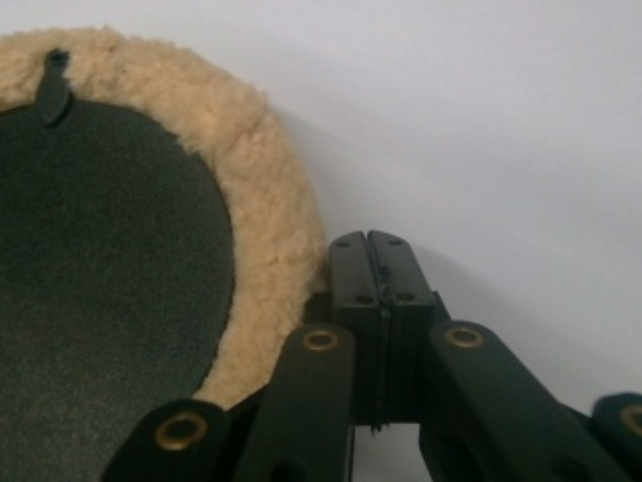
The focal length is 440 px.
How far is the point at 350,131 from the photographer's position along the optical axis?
0.464ft

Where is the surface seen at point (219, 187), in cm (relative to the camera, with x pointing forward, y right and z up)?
(12.3, -2.8, 1.5)

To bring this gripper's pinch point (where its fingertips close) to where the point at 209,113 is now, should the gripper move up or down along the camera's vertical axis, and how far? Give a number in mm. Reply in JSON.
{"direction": "up", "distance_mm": 44}

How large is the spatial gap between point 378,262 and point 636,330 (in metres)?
0.081

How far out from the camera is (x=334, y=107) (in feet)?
0.474

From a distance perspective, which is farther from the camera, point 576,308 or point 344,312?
point 576,308

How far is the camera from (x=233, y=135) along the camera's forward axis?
0.124 meters

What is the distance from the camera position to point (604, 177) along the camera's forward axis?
13.2cm

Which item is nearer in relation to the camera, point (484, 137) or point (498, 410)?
point (498, 410)

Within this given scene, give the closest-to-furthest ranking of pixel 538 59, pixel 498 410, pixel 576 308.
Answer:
pixel 498 410
pixel 576 308
pixel 538 59

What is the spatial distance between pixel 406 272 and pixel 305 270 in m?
0.025

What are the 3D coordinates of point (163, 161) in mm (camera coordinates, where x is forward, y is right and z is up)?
(132, -48, 24)

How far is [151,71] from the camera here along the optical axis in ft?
0.456

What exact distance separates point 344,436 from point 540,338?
0.087 metres

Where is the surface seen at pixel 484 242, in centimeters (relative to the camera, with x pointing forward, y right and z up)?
(12.8, 4.8, 0.0)

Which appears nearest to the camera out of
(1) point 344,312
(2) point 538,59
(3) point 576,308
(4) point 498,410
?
(4) point 498,410

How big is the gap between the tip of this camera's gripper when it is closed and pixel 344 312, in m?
0.035

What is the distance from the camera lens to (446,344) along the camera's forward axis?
7.0 cm

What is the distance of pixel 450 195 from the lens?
0.133 m

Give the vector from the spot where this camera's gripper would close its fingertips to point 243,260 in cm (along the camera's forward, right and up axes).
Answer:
(0.4, -3.1, 0.1)

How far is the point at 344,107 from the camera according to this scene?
5.68 inches

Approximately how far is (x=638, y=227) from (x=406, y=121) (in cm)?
7.6

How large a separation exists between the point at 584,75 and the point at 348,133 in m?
0.083

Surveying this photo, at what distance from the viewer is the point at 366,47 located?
15.1cm

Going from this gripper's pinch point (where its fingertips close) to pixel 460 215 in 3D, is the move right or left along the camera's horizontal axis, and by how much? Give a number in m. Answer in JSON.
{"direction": "right", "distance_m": 0.032}

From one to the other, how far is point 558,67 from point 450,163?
0.176 feet

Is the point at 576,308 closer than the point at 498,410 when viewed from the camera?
No
